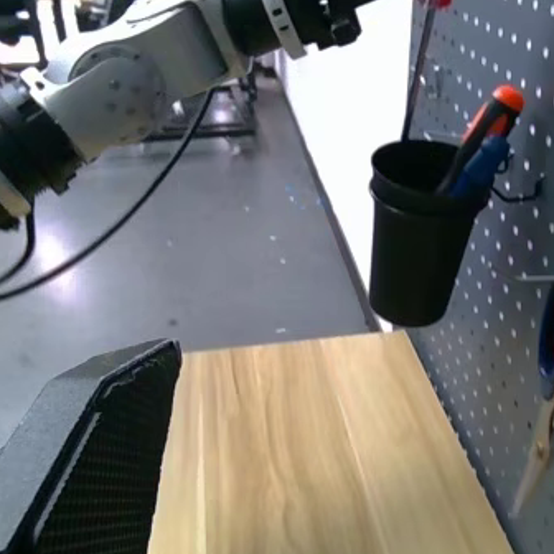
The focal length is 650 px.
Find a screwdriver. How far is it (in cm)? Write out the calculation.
Position in the image: (495, 117)
Edges: (446, 193), (516, 89)
Span in pixels = √((516 - 446)² + (193 - 89)²) = 125 px
Real span ≈ 7.2 cm
Distance = focal length · real span / span in pixels = 650 · 7.2 / 125 = 37.4 cm
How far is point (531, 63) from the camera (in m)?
0.400
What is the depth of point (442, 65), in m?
0.558
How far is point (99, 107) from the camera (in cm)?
34.5
